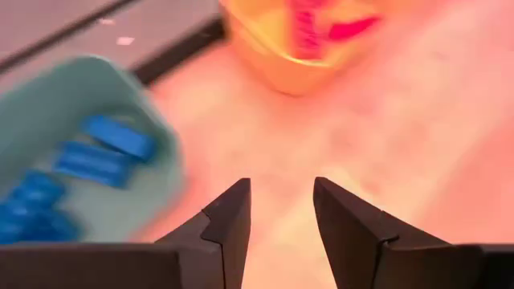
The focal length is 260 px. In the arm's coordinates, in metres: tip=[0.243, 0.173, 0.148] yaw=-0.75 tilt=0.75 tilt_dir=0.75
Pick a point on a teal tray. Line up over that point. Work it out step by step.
Teal tray: at (84, 88)
Where the gripper would land: (260, 227)
Error right in the picture ≈ -0.158 m
Error up in the picture ≈ 0.110 m
Picture right, in the arm's axes = (cos(yaw), sin(yaw)) = (cos(-0.75), sin(-0.75)) = (0.732, -0.682)
Picture up, in the arm's axes = (-sin(yaw), cos(yaw)) = (0.682, 0.732)
Move = error right × picture right + error up × picture up = -0.158 × (0.732, -0.682) + 0.110 × (0.682, 0.732) = (-0.041, 0.188) m
Goal = tip + move = (0.243, 0.173) + (-0.041, 0.188) = (0.202, 0.361) m
Distance to move = √((-0.041)² + 0.188²) = 0.192 m
Lined up to begin with (within 0.02 m)? 0.192 ≥ 0.02, so no
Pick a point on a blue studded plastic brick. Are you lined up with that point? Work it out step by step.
Blue studded plastic brick: at (104, 128)
Where the gripper would land: (260, 227)
Error right in the picture ≈ -0.150 m
Error up in the picture ≈ 0.087 m
Picture right, in the arm's axes = (cos(yaw), sin(yaw)) = (cos(-0.75), sin(-0.75)) = (0.732, -0.682)
Picture up, in the arm's axes = (-sin(yaw), cos(yaw)) = (0.682, 0.732)
Move = error right × picture right + error up × picture up = -0.150 × (0.732, -0.682) + 0.087 × (0.682, 0.732) = (-0.050, 0.166) m
Goal = tip + move = (0.243, 0.173) + (-0.050, 0.166) = (0.193, 0.339) m
Distance to move = √((-0.050)² + 0.166²) = 0.173 m
Lined up (within 0.02 m)? 0.173 ≥ 0.02, so no
